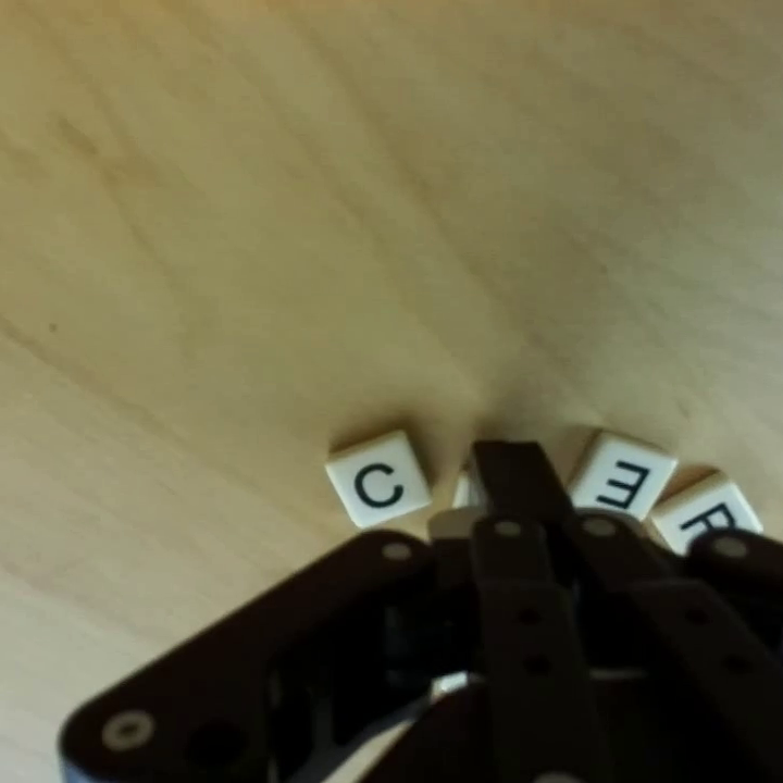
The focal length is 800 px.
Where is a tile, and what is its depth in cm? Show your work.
Pixel: (380, 480)
Edges: (339, 496), (419, 465)
Span in pixels = √((419 − 339)² + (496 − 465)²) = 86 px
Physical span ≈ 1.9 cm
Distance = focal length × physical span / span in pixels = 800 × 1.9 / 86 = 17.7 cm
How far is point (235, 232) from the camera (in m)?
0.149
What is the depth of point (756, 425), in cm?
17.1
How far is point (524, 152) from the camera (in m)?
0.143
